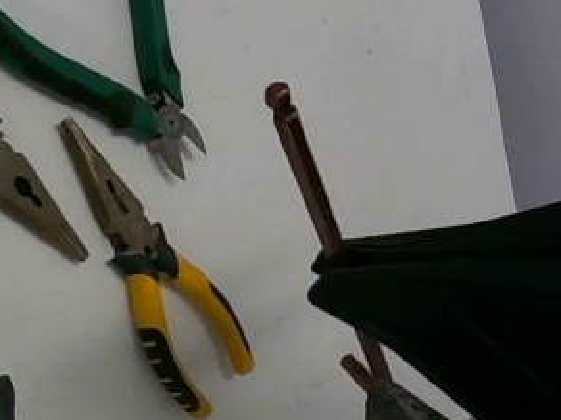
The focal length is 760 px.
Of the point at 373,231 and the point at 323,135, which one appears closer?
the point at 323,135

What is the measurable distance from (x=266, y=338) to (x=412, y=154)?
214mm

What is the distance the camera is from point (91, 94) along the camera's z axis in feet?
1.133

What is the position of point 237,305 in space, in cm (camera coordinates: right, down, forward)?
(-2.4, 5.4, 42.1)

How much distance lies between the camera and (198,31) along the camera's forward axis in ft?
1.386

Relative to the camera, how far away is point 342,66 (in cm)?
52.4

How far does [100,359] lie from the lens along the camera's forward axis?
0.346m

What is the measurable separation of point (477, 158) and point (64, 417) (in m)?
0.449

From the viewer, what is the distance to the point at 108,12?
375 mm

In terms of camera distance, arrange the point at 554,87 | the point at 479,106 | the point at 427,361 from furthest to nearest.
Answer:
the point at 554,87
the point at 479,106
the point at 427,361

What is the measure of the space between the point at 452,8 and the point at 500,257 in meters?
0.486

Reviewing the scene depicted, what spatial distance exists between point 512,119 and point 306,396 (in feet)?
1.314

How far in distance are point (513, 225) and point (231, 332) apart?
0.214 metres

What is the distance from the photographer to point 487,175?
26.61 inches

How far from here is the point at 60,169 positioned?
34.2 centimetres

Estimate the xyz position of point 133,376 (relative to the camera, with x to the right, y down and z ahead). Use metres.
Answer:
(-0.072, 0.082, 0.359)

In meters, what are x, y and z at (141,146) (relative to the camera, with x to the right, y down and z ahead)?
(-0.070, -0.031, 0.380)

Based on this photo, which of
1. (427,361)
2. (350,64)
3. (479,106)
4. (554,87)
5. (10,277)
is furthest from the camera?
(554,87)

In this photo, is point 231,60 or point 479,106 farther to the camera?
point 479,106

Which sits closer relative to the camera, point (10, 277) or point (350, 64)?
point (10, 277)

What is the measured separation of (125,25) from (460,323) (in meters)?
0.246

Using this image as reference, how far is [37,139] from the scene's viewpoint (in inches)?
13.17

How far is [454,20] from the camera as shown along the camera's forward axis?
654mm
